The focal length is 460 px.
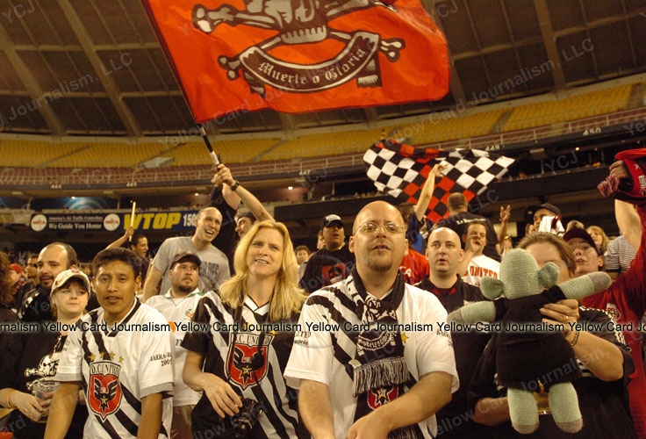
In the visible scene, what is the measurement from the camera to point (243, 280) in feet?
8.67

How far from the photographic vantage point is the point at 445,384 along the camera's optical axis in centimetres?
190

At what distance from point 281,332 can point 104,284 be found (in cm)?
106

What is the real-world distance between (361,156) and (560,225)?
1530 centimetres

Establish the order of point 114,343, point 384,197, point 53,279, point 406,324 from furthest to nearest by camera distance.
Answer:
point 384,197, point 53,279, point 114,343, point 406,324

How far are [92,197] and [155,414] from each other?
22623 millimetres

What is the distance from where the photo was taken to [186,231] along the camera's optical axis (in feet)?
64.1

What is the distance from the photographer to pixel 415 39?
4305mm

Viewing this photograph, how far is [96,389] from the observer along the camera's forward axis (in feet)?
7.97

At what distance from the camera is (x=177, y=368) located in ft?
9.88

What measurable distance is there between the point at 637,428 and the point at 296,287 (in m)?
1.85

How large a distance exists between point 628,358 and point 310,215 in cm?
1622

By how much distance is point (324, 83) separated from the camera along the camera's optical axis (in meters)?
4.39

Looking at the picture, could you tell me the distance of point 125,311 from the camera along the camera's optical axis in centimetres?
262

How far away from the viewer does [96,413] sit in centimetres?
238

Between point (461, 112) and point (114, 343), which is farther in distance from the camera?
point (461, 112)

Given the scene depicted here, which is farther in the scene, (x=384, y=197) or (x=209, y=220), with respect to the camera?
(x=384, y=197)

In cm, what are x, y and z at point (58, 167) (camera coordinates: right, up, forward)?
(-1278, 252, 2241)

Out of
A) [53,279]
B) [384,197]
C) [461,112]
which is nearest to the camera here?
[53,279]

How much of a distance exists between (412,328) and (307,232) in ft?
59.7

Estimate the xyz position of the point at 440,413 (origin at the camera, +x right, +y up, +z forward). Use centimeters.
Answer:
(58, -96, 230)

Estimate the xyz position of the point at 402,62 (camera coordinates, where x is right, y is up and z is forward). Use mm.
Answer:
(740, 1459, 4320)
